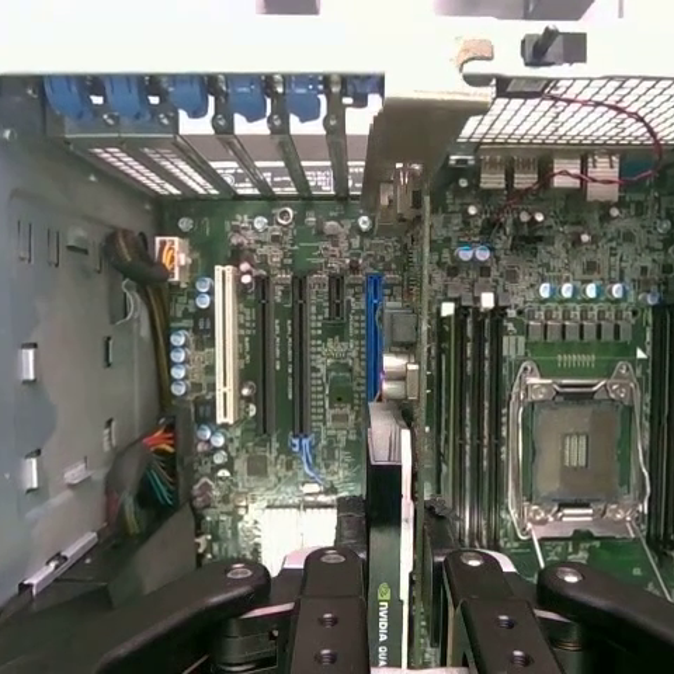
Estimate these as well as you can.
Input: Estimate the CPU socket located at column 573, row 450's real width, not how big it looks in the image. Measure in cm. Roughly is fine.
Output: roughly 8 cm
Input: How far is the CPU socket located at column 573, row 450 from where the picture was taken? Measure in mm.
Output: The depth is 317 mm.
